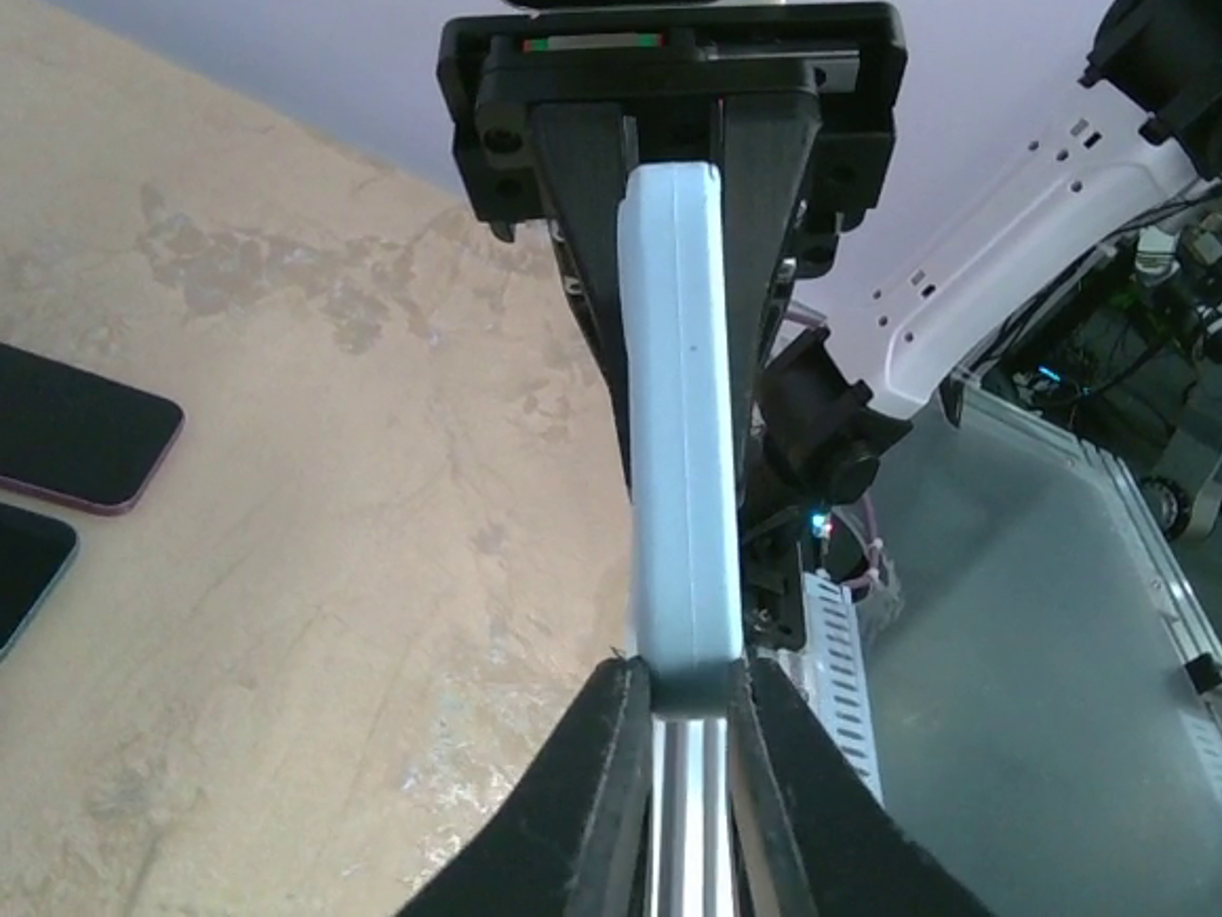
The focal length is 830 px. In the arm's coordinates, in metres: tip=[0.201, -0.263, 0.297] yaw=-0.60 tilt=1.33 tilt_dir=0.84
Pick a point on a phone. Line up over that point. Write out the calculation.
Phone: pixel (87, 437)
Where the gripper would land: (688, 705)
Error right in the image: about -0.173 m
Error up in the image: about 0.228 m
Image right, in the arm's axes = (cos(yaw), sin(yaw)) = (cos(-0.60), sin(-0.60)) = (0.825, -0.565)
Image up, in the arm's axes = (-sin(yaw), cos(yaw)) = (0.565, 0.825)
Move = error right * image right + error up * image up = -0.173 * (0.825, -0.565) + 0.228 * (0.565, 0.825) = (-0.014, 0.286) m
New position = tip + move = (0.201, -0.263) + (-0.014, 0.286) = (0.187, 0.023) m
Distance to move = sqrt((-0.014)^2 + 0.286^2) = 0.286 m
Lined up before moving (within 0.02 m)? 0.286 >= 0.02, so no
